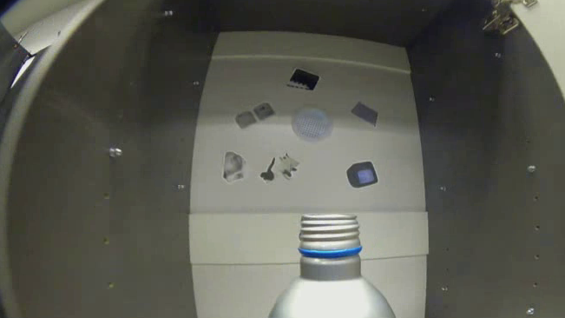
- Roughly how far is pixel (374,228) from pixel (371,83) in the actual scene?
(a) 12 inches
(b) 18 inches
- (a) 12 inches
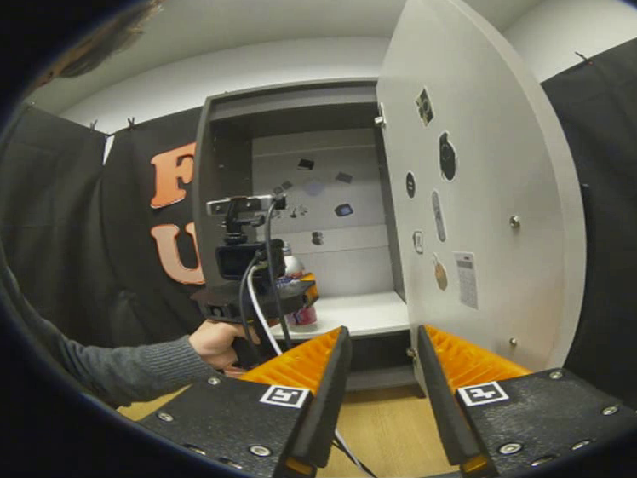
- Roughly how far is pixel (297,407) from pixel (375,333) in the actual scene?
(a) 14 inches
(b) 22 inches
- (b) 22 inches
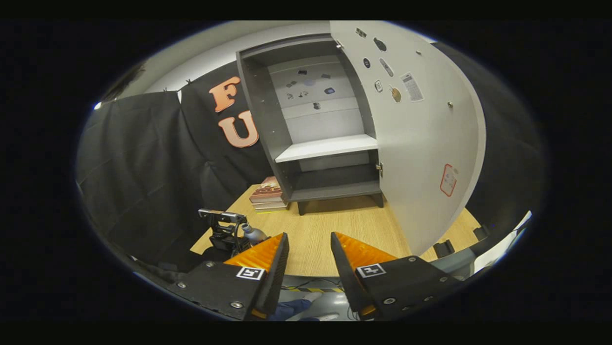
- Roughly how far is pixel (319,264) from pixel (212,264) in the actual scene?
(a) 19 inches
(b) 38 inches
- (a) 19 inches
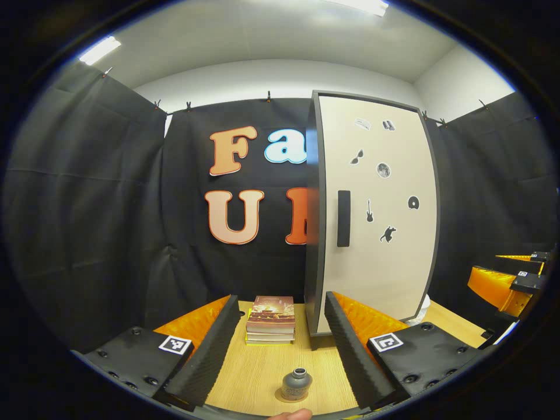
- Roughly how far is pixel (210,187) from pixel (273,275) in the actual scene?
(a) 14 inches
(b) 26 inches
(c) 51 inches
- (b) 26 inches
